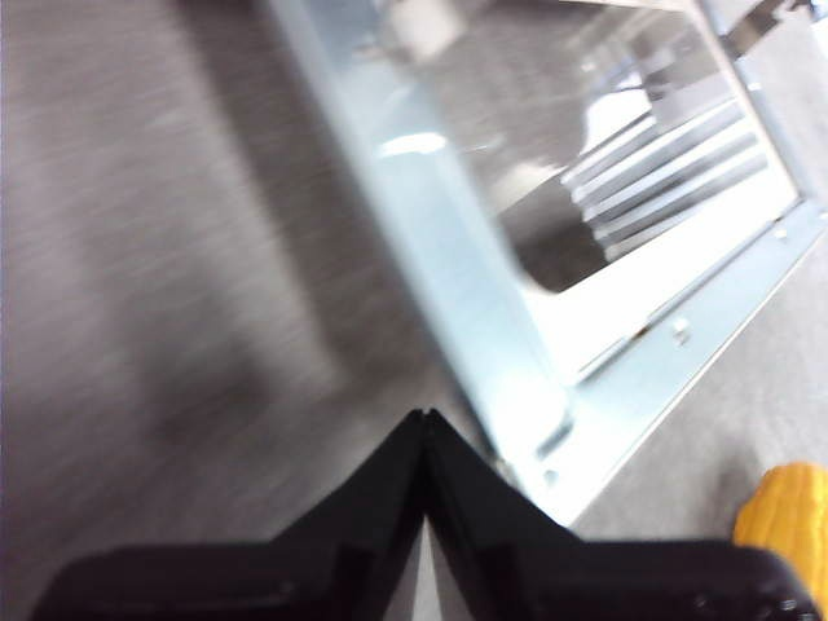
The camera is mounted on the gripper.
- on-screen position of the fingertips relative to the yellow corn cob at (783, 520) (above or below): above
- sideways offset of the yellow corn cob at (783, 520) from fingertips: 13.5 centimeters right
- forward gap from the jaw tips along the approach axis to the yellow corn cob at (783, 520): 7.6 centimeters
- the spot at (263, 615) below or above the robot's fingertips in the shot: below
